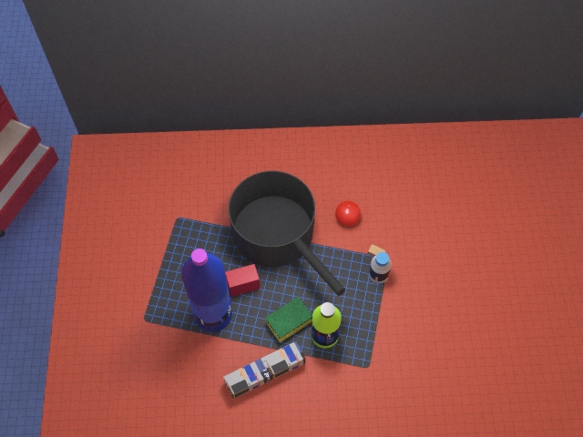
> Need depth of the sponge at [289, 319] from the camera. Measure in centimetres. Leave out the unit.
179
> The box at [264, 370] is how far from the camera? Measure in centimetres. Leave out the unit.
173
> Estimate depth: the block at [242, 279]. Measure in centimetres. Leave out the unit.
181
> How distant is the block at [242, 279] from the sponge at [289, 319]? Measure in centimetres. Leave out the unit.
14
